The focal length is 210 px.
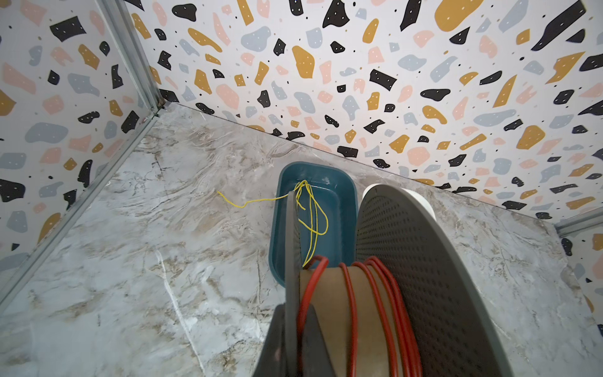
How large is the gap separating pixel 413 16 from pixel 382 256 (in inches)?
15.05

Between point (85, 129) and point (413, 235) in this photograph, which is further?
point (85, 129)

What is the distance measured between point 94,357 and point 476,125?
0.777 metres

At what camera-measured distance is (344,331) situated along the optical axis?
0.375ft

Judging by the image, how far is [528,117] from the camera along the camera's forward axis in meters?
0.417

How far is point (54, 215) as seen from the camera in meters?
0.407

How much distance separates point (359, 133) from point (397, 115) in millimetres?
93

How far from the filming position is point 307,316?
0.278 feet

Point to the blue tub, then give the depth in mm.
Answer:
(339, 195), 489 mm

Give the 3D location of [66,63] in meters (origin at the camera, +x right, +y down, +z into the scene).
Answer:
(-0.397, -0.218, 0.364)

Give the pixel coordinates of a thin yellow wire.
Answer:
(312,209)

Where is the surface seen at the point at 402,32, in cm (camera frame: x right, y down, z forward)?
(17.5, -26.0, 35.2)

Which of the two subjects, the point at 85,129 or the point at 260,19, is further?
the point at 85,129

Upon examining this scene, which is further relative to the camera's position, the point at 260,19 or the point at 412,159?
the point at 412,159

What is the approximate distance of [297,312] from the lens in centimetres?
8.3

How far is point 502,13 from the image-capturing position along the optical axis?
0.312 metres

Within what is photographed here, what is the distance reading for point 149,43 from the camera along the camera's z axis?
0.451 meters

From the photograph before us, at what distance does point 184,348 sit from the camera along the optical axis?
0.324 metres

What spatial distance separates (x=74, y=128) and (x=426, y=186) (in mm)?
803
